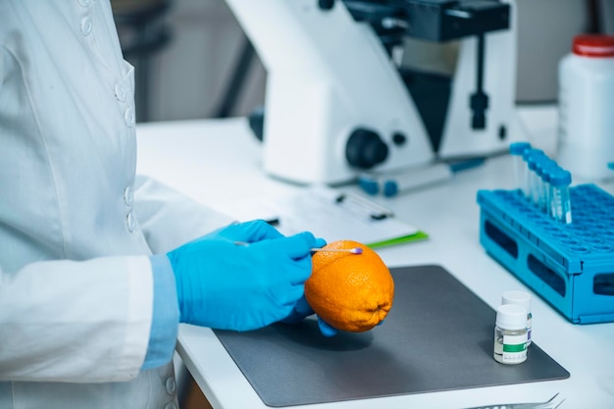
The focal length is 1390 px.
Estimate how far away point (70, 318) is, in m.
1.107
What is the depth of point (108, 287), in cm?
111.9
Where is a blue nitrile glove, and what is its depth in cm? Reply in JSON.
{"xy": [241, 276], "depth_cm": 115.9}
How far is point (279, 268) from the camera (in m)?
1.171
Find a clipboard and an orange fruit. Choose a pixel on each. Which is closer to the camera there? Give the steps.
Clipboard: pixel (328, 216), depth ≈ 161.0 cm
Orange fruit: pixel (349, 287), depth ≈ 120.7 cm
Comparison: 120.7 < 161.0
Closer to the camera: orange fruit
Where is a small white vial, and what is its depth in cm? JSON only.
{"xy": [510, 334], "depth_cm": 120.3}
